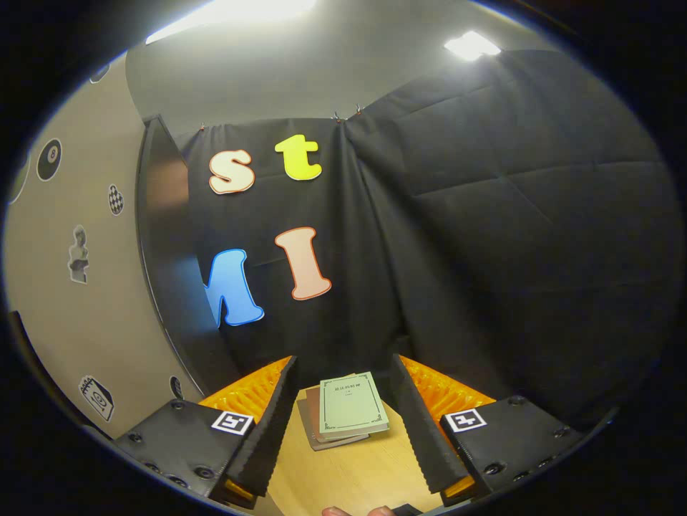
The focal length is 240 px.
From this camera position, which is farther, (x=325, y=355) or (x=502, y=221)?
(x=325, y=355)

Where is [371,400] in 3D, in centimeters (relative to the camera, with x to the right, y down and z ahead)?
(2.9, 16.1, 18.7)

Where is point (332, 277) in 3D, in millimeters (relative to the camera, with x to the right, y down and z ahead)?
(-17, 35, 357)

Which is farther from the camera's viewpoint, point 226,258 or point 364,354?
point 364,354

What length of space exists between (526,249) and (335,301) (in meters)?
0.28

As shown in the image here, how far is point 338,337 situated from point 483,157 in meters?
0.36

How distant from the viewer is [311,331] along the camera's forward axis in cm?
33.7

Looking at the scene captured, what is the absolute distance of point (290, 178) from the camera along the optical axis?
353 mm

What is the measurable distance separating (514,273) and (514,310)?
0.171 feet

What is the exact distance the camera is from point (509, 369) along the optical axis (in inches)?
8.47

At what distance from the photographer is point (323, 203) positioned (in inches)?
14.40

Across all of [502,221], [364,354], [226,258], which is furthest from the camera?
[364,354]

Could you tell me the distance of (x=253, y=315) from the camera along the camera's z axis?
0.30 metres

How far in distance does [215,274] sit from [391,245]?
254 millimetres

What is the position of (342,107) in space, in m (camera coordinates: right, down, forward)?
(-0.002, -0.397, 0.423)

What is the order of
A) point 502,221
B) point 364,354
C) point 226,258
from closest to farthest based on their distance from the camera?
1. point 502,221
2. point 226,258
3. point 364,354

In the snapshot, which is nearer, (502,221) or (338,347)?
(502,221)

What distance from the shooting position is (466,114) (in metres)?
0.21

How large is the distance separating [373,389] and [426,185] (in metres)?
0.28

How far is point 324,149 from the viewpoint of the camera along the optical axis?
1.241 feet

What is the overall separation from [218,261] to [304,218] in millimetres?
151

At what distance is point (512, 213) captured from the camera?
0.20 metres

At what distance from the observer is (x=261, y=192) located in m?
0.33
